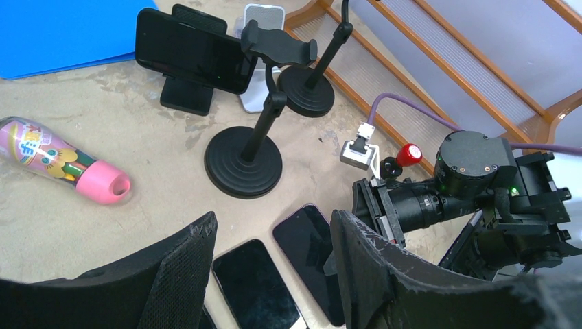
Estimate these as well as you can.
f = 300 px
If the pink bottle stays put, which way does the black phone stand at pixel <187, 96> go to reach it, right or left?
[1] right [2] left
2
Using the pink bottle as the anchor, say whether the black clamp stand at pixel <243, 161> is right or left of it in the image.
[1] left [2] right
2
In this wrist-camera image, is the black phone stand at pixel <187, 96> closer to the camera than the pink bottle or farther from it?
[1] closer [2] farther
2
